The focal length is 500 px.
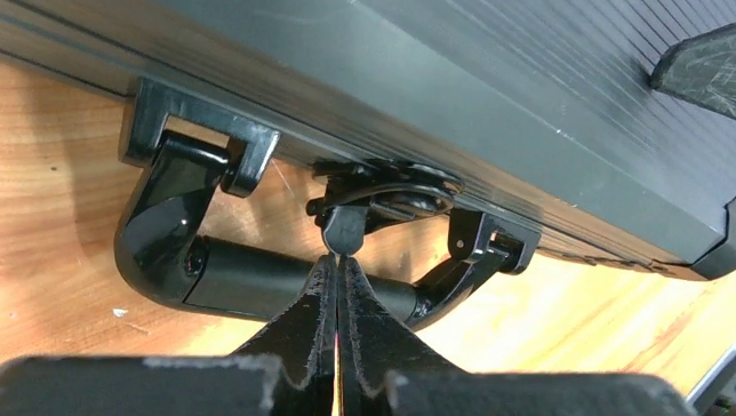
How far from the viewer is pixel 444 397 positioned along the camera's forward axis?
0.033 metres

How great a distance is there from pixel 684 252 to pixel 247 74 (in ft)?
0.559

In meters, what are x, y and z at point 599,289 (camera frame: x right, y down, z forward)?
(0.151, 0.054, 0.330)

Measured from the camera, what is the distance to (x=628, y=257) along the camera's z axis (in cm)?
21.4

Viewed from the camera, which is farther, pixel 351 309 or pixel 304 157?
pixel 304 157

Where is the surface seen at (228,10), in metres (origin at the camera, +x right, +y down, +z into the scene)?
(-0.022, -0.031, 0.075)

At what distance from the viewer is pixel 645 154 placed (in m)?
0.149

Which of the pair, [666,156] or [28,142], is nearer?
[28,142]

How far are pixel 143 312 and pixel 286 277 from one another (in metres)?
0.047

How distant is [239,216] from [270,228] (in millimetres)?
13

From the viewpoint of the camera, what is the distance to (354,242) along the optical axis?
17.2 centimetres

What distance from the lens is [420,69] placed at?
95 millimetres

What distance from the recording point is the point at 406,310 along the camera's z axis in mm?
192

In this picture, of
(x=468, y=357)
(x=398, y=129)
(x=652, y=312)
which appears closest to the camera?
(x=398, y=129)

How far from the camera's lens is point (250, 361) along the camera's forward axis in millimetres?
35

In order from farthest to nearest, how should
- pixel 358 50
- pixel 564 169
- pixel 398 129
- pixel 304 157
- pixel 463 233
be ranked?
pixel 463 233
pixel 304 157
pixel 564 169
pixel 398 129
pixel 358 50

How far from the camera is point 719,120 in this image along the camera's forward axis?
0.606ft

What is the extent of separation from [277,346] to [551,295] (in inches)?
9.81

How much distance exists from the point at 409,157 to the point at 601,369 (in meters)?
0.278

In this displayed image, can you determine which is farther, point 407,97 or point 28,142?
point 28,142

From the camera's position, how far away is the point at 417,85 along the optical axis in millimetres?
97

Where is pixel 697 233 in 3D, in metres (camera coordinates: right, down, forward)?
(0.115, 0.009, 0.177)

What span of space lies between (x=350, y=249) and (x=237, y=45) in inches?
4.05
